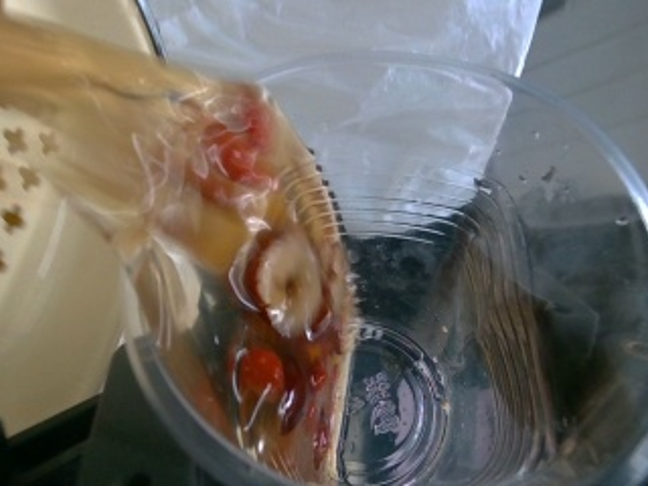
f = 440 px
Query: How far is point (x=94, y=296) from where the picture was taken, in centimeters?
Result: 12.5 centimeters
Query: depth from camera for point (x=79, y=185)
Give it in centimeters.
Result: 11.4 centimeters
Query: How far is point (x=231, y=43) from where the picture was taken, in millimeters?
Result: 152 millimeters
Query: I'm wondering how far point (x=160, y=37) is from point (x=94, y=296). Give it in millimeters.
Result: 92 millimeters
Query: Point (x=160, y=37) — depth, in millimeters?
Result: 154 millimeters
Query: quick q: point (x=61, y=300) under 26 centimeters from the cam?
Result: yes
